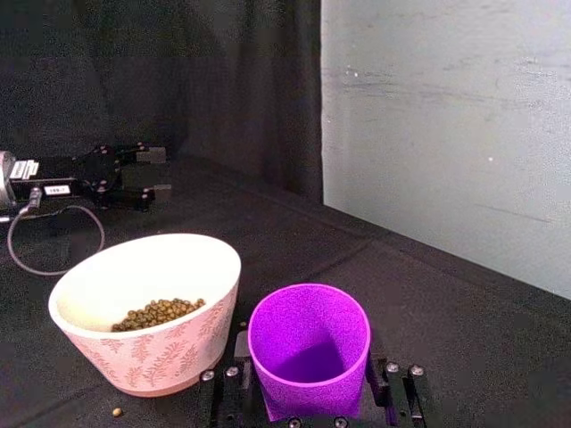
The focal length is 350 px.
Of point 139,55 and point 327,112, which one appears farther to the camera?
point 327,112

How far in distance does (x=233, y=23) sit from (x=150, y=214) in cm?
47.3

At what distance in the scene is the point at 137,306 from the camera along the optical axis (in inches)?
12.30

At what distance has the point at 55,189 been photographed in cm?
35.3

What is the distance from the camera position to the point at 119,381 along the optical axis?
22.9 cm

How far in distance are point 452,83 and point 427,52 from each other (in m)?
0.078

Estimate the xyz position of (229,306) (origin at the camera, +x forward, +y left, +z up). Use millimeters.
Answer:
(245, 38, -64)

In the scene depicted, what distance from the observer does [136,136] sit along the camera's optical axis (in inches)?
30.38

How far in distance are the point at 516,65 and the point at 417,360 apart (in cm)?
52.3

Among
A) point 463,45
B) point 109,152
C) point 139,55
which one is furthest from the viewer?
point 139,55

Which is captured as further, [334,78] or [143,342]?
[334,78]

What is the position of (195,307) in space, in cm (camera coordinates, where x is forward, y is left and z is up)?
(31.5, 8.0, -8.3)

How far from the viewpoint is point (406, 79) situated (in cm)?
70.6

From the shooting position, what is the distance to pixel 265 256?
42.5 centimetres

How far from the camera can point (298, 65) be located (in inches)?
31.39

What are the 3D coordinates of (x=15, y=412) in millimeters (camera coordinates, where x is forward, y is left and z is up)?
(242, 186, -137)

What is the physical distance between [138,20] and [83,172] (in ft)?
1.573

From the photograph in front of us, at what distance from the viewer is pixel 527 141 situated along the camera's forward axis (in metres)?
0.572

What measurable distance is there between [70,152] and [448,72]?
75.7cm

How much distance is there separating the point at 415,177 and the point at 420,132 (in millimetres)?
97

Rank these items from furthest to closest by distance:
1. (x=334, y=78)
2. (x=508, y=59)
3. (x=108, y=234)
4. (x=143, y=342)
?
(x=334, y=78) → (x=508, y=59) → (x=108, y=234) → (x=143, y=342)

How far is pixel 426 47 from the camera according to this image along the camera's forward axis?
2.149ft

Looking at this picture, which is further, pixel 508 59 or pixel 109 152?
pixel 508 59
